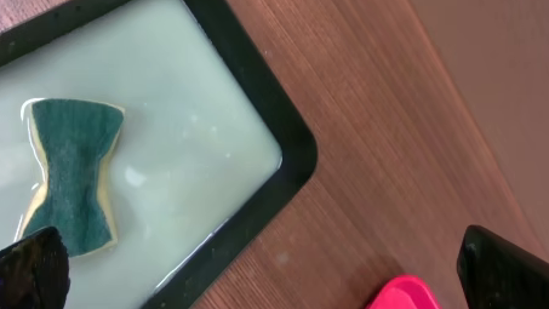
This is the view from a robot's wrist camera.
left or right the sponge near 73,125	left
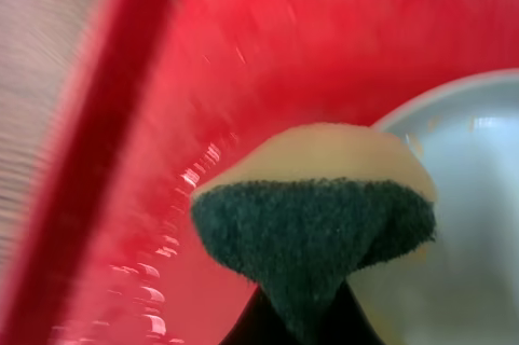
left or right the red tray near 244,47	left
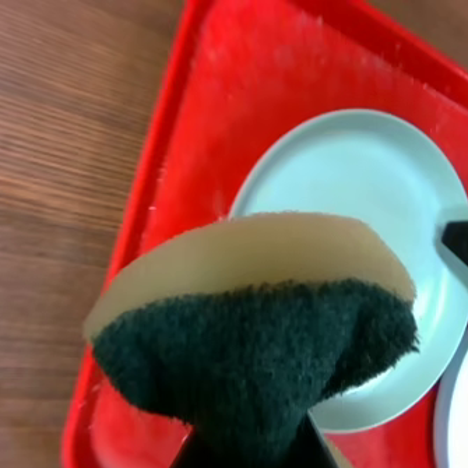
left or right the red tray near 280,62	right
